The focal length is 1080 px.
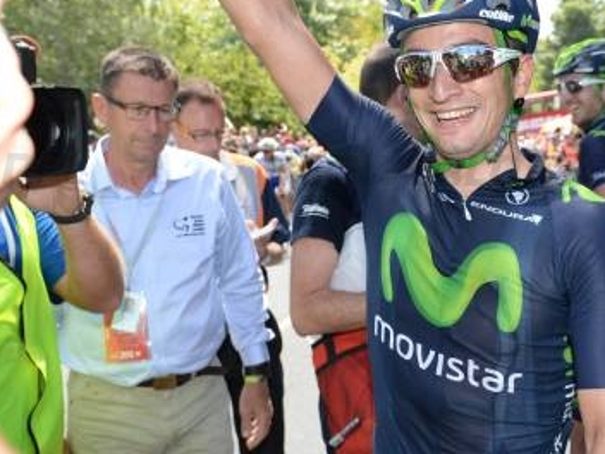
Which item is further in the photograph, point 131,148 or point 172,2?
point 172,2

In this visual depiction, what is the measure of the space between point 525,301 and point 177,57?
5874 cm

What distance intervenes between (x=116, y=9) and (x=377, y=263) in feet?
144

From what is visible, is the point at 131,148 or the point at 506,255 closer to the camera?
the point at 506,255

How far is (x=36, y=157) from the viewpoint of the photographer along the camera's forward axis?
2107 mm

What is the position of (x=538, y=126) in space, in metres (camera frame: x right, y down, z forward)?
(8.85, -3.76, 39.58)

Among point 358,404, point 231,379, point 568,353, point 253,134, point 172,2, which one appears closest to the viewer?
point 568,353

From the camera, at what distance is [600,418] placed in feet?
7.64

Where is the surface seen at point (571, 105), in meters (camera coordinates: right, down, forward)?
(1.78, -0.80, 6.97)

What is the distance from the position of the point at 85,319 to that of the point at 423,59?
2.29m

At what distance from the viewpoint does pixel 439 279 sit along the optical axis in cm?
264

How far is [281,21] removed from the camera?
2.74 metres

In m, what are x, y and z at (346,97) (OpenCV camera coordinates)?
(0.12, -0.34, 2.81)

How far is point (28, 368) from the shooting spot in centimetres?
357

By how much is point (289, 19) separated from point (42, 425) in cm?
169

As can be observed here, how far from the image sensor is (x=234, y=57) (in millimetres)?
65406

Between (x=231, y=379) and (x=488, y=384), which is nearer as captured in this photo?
(x=488, y=384)

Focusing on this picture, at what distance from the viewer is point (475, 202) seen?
265 centimetres

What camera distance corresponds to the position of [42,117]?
7.16 ft

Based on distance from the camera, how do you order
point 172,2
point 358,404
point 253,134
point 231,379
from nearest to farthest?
1. point 358,404
2. point 231,379
3. point 253,134
4. point 172,2

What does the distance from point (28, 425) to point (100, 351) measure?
3.11 ft

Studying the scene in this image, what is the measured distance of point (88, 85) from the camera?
1710 inches

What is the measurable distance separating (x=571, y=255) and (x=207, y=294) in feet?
8.40
